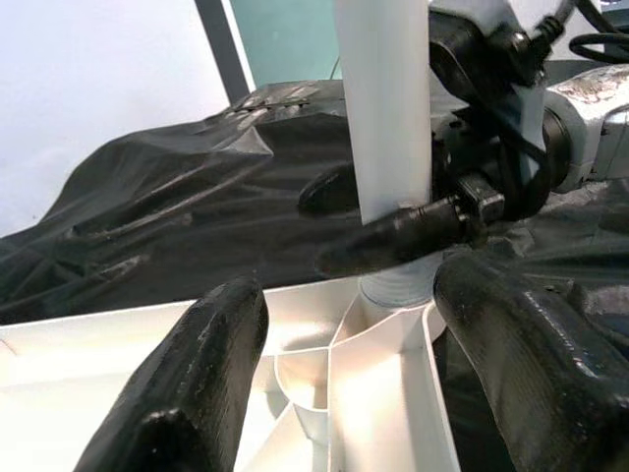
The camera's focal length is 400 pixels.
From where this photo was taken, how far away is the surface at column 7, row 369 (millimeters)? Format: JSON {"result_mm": 275}
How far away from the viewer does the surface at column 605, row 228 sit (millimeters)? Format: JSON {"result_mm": 292}
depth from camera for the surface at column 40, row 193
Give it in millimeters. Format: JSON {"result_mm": 517}
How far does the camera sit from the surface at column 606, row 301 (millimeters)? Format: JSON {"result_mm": 244}
